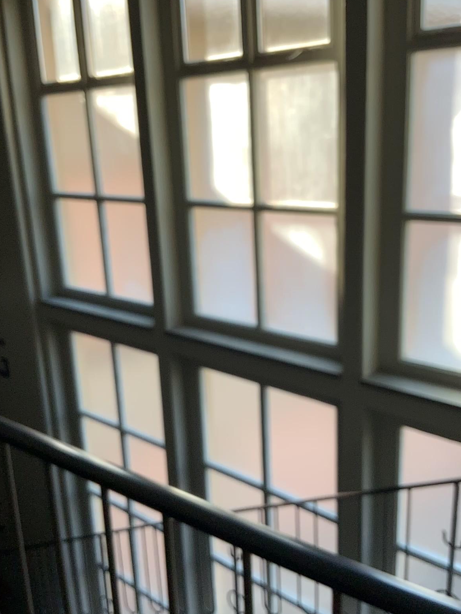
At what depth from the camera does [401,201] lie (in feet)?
11.4

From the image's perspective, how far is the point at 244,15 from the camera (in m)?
3.85

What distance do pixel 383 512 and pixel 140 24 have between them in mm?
3474

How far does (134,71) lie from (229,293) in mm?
1635

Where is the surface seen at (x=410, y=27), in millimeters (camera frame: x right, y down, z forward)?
(883, -1378, 3184)

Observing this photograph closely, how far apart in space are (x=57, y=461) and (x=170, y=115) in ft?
12.0

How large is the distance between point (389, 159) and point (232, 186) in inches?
49.8

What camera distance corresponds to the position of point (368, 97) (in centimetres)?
332

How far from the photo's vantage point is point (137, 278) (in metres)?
4.92

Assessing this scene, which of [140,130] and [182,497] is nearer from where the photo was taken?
[182,497]

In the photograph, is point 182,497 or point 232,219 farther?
point 232,219

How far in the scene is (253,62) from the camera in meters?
3.84

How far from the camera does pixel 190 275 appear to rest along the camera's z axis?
473 cm

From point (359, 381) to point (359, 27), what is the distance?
1.89 metres

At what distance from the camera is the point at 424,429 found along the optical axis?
3.47m

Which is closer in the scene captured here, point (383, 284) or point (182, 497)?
point (182, 497)

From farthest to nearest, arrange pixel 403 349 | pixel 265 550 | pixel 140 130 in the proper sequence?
pixel 140 130
pixel 403 349
pixel 265 550

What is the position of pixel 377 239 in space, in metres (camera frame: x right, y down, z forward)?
(0.80, -0.37, 3.53)

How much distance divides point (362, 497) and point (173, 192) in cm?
237

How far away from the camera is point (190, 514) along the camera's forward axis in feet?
2.95

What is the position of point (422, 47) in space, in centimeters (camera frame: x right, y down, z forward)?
(94, -127, 316)

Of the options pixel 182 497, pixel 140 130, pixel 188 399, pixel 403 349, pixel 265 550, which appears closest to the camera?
pixel 265 550

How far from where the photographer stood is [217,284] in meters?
4.65
